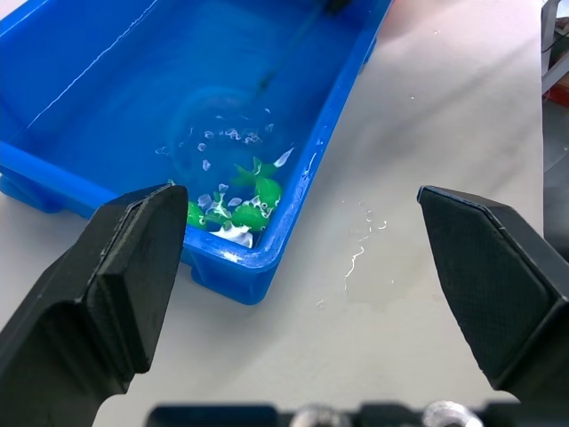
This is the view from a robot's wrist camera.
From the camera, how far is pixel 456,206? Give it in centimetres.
Approximately 7.9 cm

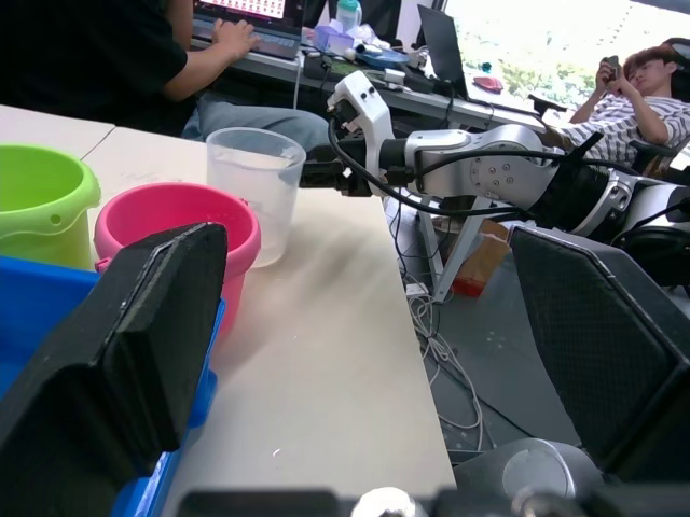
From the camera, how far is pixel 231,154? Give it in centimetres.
Approximately 40.0 cm

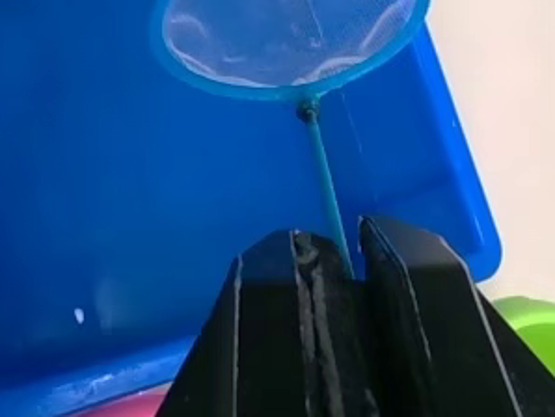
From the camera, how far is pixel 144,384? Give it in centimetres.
Approximately 20.0 cm

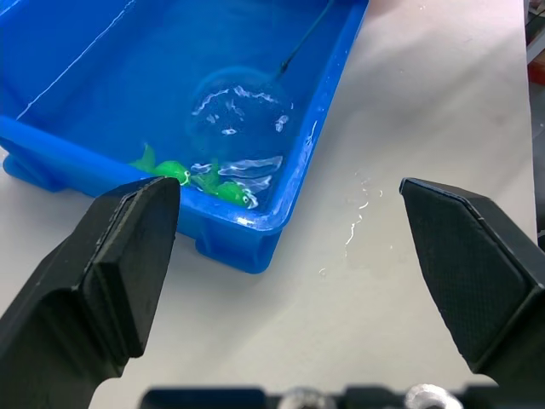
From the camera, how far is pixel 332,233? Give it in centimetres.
Approximately 23.2 cm

